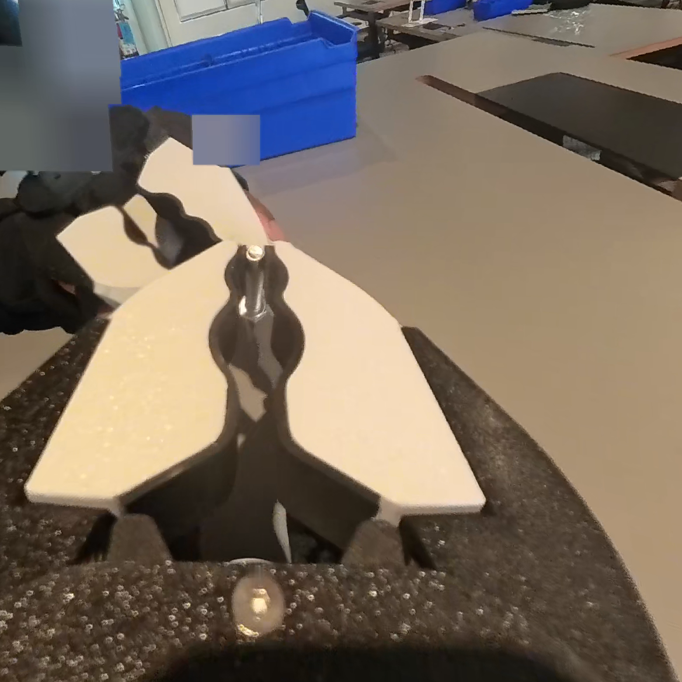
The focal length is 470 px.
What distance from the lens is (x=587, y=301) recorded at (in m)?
0.264

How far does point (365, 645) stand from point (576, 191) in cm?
35.6

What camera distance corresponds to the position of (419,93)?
21.69 inches

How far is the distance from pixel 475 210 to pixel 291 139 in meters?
0.213

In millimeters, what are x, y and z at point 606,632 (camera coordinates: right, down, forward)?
(27, 30, 61)

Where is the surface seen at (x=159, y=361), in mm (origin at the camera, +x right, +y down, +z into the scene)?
(-32, 3, 80)

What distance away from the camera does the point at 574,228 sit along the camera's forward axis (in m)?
0.311

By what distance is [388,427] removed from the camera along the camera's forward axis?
0.077 meters

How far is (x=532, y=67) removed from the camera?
0.560 meters

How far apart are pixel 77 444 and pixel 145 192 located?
14.4 centimetres

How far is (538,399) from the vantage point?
22.3 centimetres

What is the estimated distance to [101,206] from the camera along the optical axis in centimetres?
17.9

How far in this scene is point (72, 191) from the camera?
0.596 ft

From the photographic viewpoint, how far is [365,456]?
72 millimetres

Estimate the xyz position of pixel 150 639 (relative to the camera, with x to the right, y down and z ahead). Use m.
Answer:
(-0.019, 0.028, 0.048)
